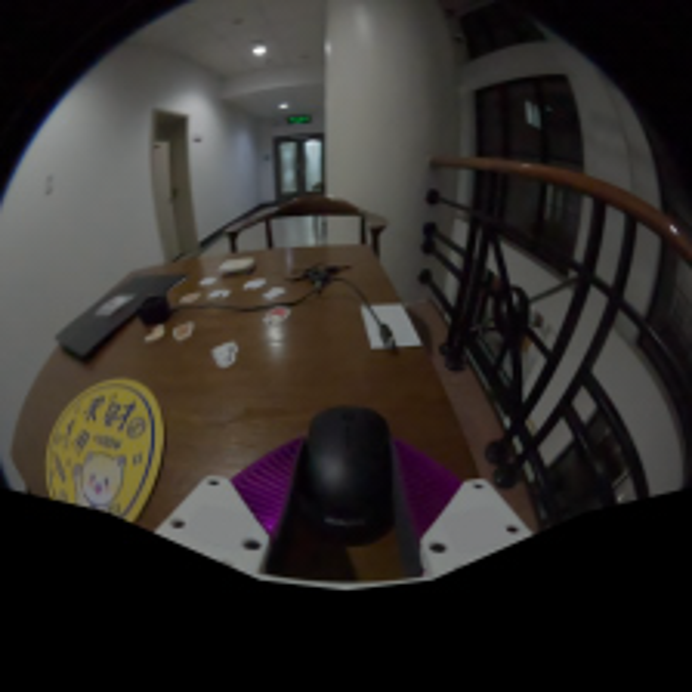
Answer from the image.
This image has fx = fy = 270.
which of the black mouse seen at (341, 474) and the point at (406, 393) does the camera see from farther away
The point at (406, 393)
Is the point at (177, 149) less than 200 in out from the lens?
Yes
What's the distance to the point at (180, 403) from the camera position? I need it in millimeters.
231 mm
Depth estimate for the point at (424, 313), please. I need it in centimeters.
156.8 cm
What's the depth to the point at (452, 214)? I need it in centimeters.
143.8 cm
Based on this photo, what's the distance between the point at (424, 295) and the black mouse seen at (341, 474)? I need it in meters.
1.612 m
